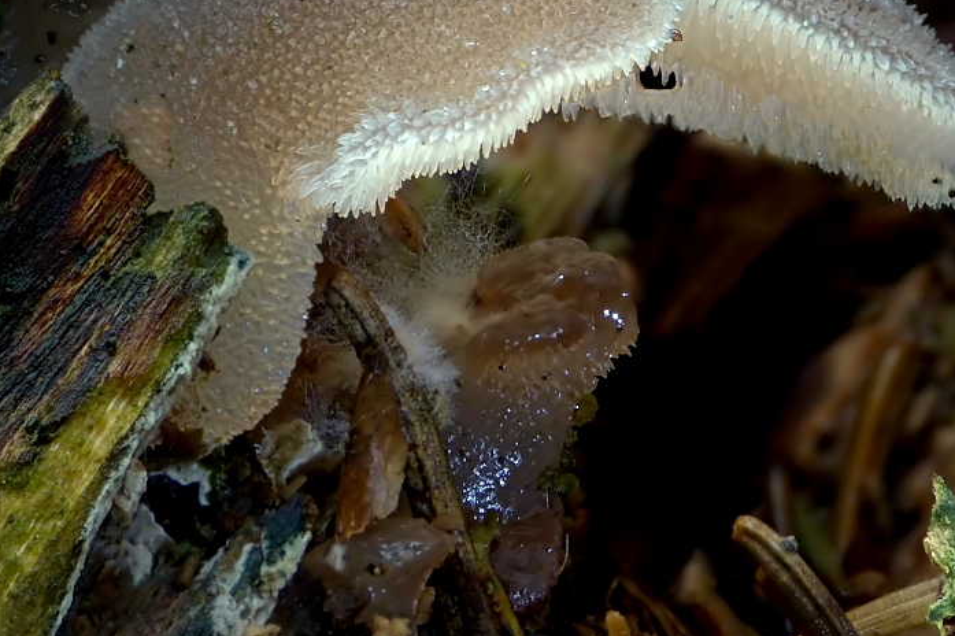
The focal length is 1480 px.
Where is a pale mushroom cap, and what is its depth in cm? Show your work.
Location: (502, 47)
Endpoints: (77, 95), (913, 13)
Span in pixels = sqrt((913 - 77)**2 + (95 - 13)**2) = 840 px
True span ~ 3.3 cm
Depth = focal length * true span / span in pixels = 1480 * 3.3 / 840 = 5.8 cm
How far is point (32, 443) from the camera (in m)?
0.050
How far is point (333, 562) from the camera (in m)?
0.058
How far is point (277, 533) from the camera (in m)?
0.057
